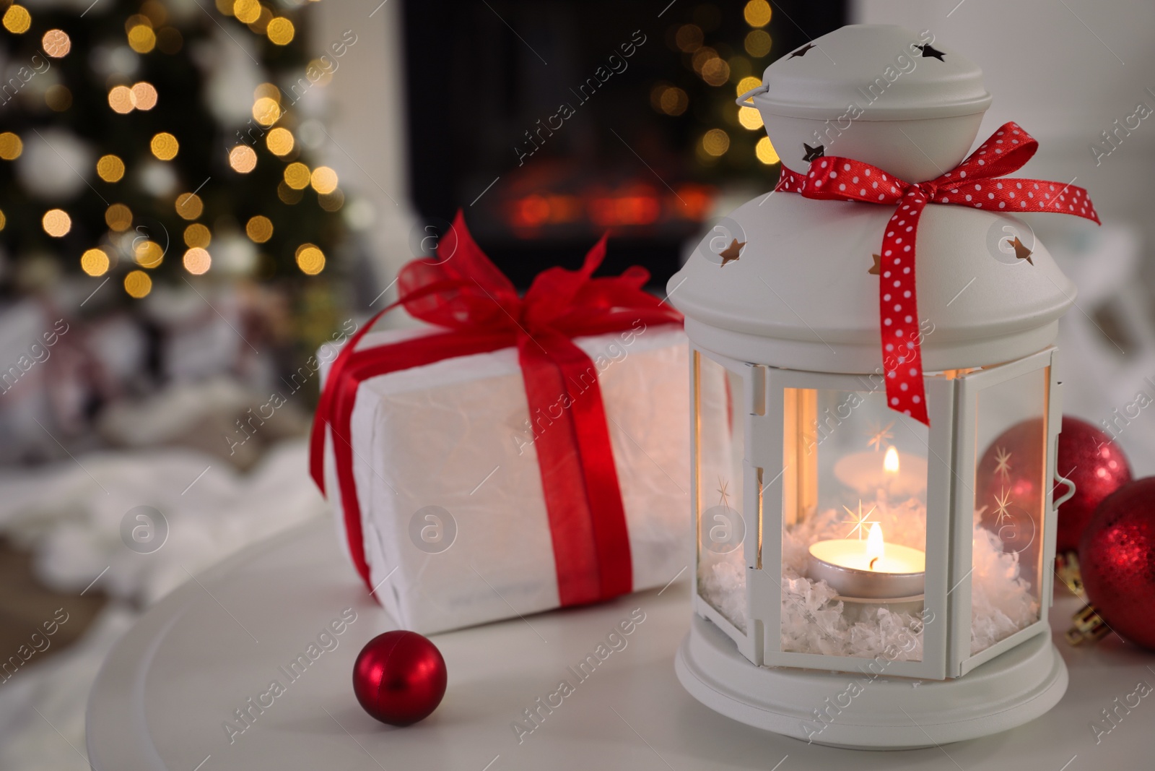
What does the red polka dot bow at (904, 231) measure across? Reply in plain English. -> Around 9.3 centimeters, I'd say.
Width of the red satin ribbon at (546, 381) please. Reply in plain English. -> Maybe 14.4 centimeters.
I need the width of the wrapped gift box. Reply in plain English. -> About 13.3 centimeters across.
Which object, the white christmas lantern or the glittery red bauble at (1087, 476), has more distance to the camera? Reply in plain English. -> The glittery red bauble sits farther back.
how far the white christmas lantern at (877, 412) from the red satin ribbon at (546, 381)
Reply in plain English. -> That's roughly 13.3 centimeters.
